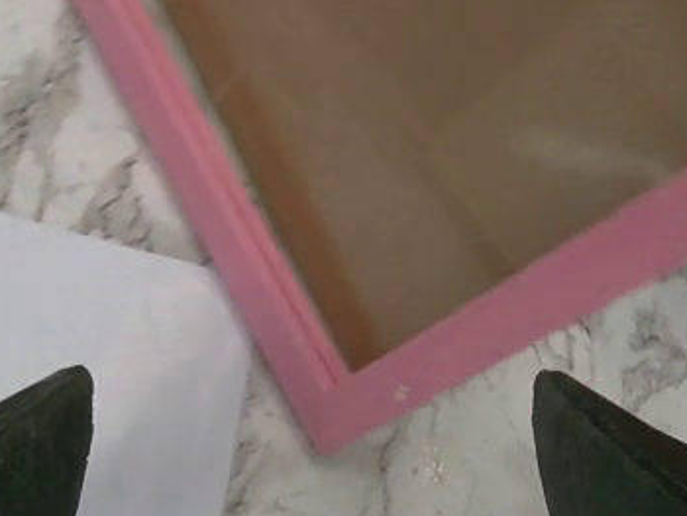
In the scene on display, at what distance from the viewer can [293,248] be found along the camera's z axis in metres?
0.305

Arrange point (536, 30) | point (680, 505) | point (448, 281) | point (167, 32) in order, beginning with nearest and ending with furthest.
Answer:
point (680, 505), point (536, 30), point (448, 281), point (167, 32)

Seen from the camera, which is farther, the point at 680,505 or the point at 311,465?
the point at 311,465

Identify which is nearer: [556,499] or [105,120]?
[556,499]

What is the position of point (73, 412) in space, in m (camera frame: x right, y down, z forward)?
(-0.048, 0.028, 0.136)

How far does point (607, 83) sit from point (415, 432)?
0.540ft

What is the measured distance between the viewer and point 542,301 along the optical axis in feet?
0.741

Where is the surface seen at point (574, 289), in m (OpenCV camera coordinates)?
(0.066, 0.009, 0.220)

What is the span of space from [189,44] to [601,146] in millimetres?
195

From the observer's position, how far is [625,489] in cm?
9.9

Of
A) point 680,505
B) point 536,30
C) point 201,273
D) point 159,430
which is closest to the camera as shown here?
point 680,505

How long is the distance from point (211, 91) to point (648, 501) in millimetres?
278

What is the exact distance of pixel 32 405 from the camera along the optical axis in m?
0.122

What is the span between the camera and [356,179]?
281 millimetres

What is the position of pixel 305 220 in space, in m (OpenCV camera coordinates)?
(-0.015, -0.014, 0.301)

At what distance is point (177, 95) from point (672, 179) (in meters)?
0.194

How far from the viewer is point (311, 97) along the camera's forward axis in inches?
11.54

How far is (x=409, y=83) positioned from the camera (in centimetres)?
26.0

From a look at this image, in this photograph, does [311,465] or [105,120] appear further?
[105,120]

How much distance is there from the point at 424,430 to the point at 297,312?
0.254 ft

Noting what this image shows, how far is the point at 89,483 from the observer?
26.3 cm

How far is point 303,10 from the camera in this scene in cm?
29.0
